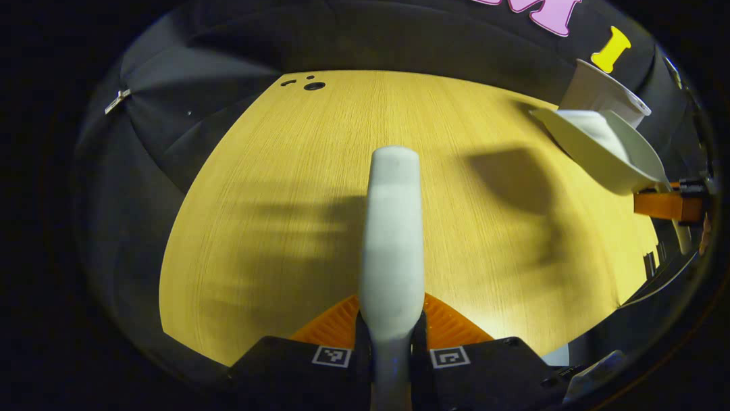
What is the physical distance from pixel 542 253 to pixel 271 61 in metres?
0.761

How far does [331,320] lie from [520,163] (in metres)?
0.367

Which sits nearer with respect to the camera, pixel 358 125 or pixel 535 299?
pixel 535 299

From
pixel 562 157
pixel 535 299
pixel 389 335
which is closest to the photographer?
pixel 389 335

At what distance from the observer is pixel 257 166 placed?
0.948 feet

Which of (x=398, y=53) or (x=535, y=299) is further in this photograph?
(x=398, y=53)

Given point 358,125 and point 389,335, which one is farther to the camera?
point 358,125

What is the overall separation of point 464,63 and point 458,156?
1.246 feet

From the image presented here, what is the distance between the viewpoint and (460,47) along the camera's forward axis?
36.2 cm

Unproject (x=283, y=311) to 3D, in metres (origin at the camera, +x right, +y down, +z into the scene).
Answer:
(-0.083, 0.119, 0.179)

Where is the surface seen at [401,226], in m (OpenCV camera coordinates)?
(0.020, 0.013, 0.118)

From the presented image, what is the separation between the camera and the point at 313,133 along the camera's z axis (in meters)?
0.326

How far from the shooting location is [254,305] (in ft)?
0.596

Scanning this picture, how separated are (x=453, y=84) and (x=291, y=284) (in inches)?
23.39

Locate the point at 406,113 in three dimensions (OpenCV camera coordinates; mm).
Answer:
(73, -191, 357)

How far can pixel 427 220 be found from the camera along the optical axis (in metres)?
0.237

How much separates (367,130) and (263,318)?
324 millimetres

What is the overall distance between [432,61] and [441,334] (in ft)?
2.033

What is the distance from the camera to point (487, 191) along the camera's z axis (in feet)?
0.841

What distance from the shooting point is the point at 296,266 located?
20.8 cm

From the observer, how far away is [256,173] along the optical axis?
281mm

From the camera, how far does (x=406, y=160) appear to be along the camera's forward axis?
0.464 feet

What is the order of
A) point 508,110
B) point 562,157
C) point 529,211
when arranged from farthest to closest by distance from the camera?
point 508,110, point 562,157, point 529,211
